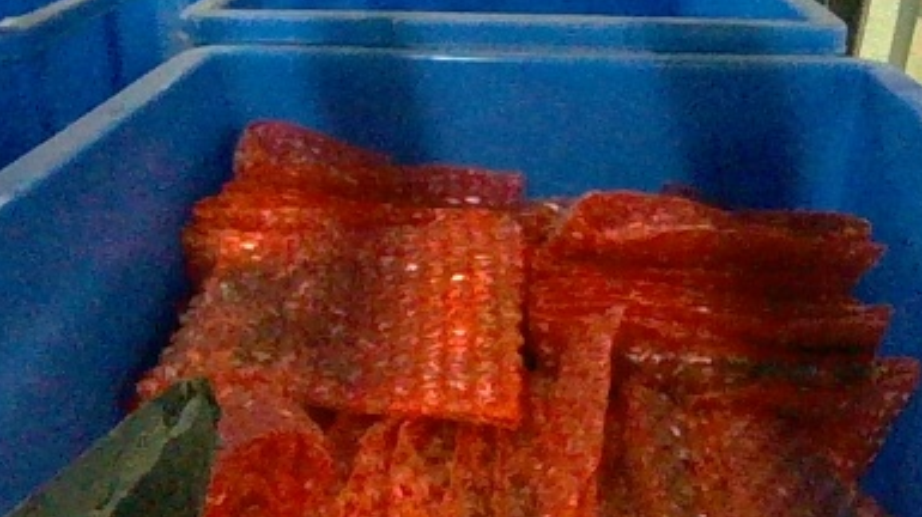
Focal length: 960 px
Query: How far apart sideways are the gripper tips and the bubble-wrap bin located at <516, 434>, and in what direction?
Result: Left: 0.009 m.
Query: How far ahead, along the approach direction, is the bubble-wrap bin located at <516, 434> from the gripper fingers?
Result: 0.166 m.
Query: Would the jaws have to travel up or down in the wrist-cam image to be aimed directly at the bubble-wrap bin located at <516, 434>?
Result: Down.
